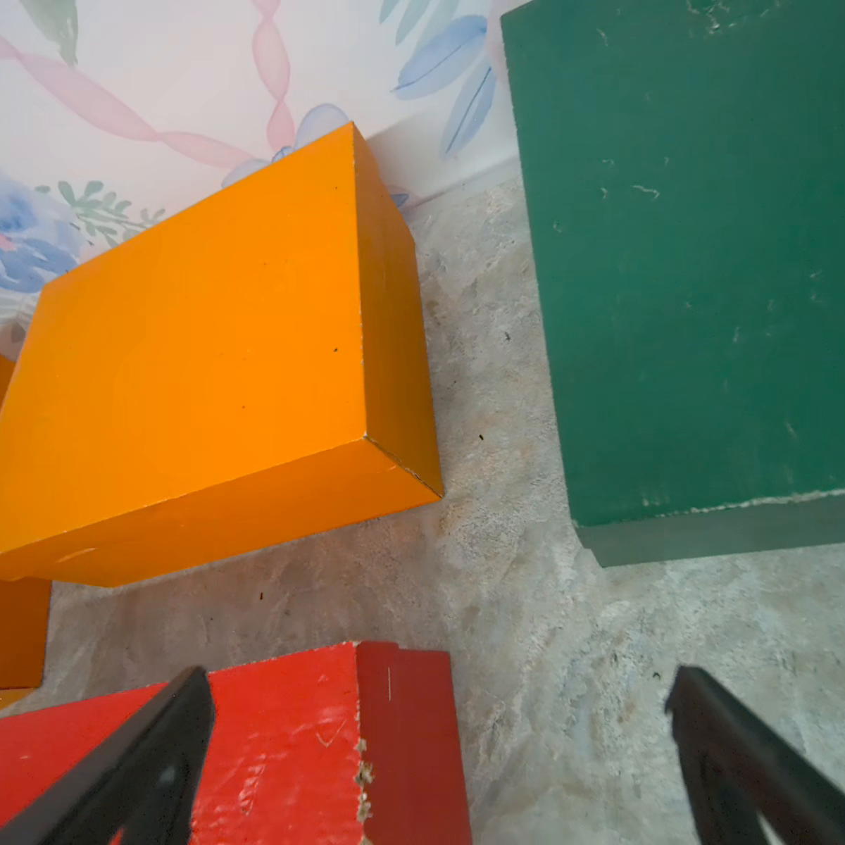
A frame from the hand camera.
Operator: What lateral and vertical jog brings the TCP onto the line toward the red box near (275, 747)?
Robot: left by 0.075 m; down by 0.113 m
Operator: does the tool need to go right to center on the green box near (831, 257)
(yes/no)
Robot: yes
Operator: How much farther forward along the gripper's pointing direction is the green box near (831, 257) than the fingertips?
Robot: 0.142 m
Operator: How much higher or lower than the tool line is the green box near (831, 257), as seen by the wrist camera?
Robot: up by 0.058 m
